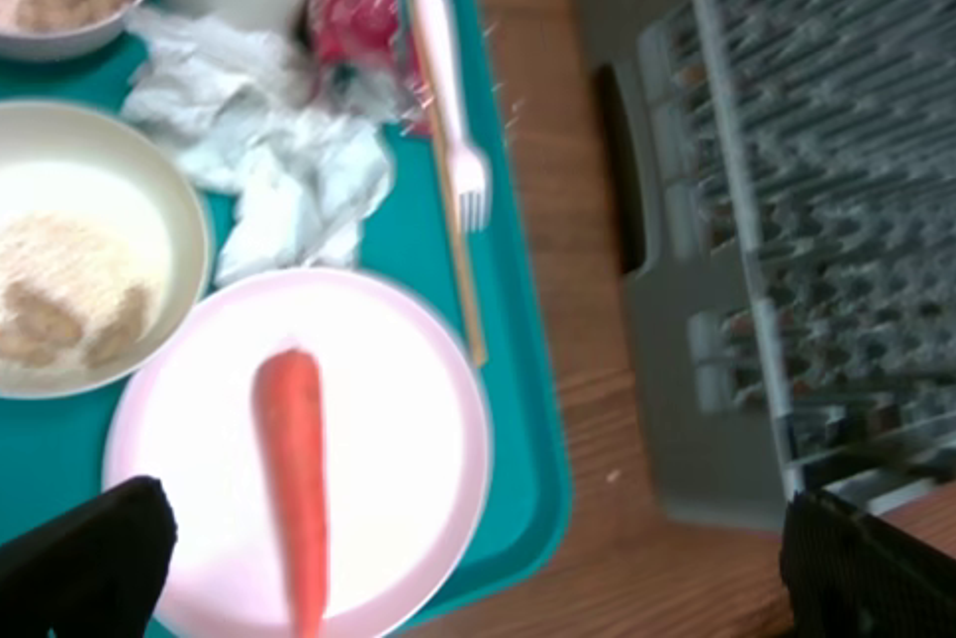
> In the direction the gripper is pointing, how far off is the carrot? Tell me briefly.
18.1 cm ahead.
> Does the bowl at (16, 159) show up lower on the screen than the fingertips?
No.
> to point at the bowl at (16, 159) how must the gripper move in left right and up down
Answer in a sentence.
Move the gripper 19.6 cm left and 0.0 cm up.
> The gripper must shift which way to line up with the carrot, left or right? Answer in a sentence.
I'd say left.
